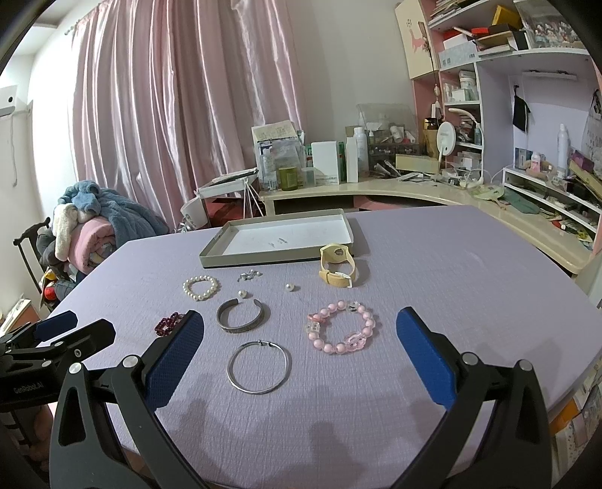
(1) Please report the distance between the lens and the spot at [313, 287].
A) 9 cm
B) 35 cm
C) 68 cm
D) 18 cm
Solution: B) 35 cm
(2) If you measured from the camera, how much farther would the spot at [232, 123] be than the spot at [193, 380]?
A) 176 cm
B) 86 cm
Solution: B) 86 cm
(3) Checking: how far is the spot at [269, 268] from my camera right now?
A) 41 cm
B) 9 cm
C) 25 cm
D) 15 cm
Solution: A) 41 cm
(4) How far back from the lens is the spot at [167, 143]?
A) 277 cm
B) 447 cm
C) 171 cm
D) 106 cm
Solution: D) 106 cm
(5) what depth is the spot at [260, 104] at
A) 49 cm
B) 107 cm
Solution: B) 107 cm
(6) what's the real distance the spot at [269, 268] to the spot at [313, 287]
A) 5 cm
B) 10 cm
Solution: B) 10 cm
